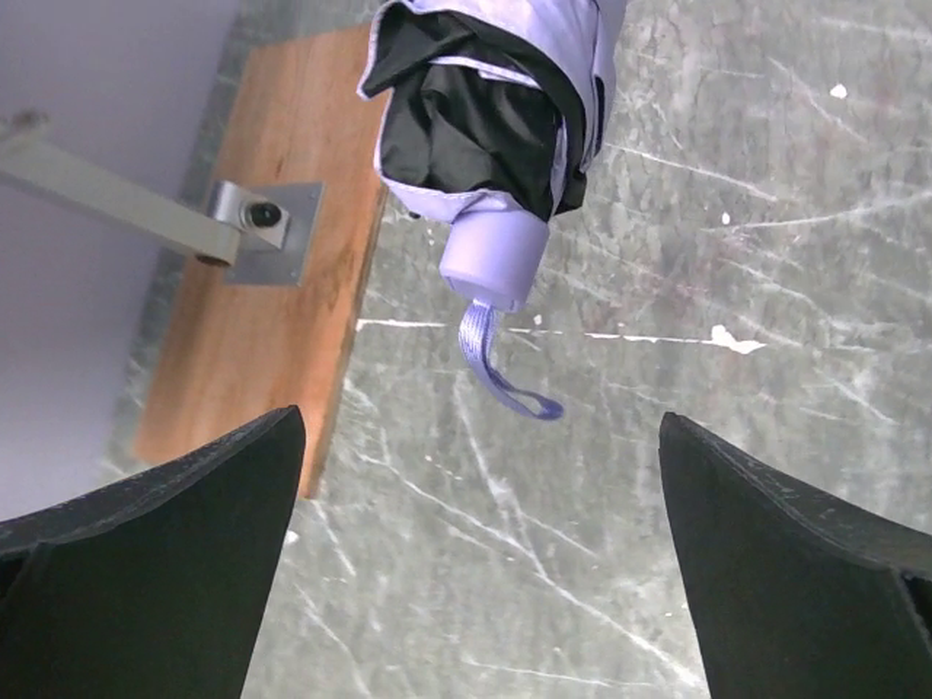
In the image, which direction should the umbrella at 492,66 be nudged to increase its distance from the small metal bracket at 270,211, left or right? right
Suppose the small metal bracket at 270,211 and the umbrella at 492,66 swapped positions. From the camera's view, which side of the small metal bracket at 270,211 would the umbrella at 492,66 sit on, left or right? left
